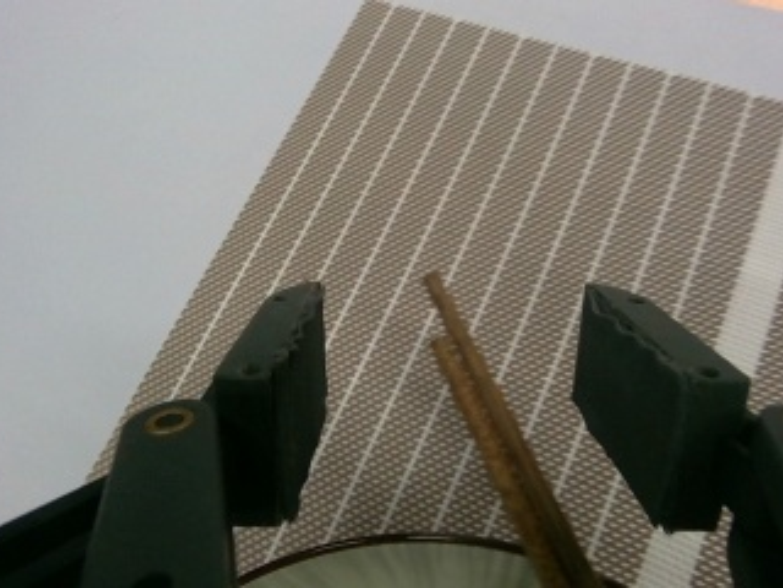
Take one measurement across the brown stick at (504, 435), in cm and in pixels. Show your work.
Actual size ≈ 1.1 cm
Endpoints: (480, 448), (517, 429)
Size in pixels = √((517 - 480)² + (448 - 429)²) = 42 px
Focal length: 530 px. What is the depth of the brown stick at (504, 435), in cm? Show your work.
Depth = focal length · actual size / size in pixels = 530 · 1.1 / 42 = 13.9 cm
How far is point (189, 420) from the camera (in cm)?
6.6
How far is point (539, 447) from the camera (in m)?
0.144
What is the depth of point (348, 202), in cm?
17.7
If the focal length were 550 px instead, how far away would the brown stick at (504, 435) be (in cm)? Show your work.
Depth = focal length · actual size / size in pixels = 550 · 1.1 / 42 = 14.4 cm
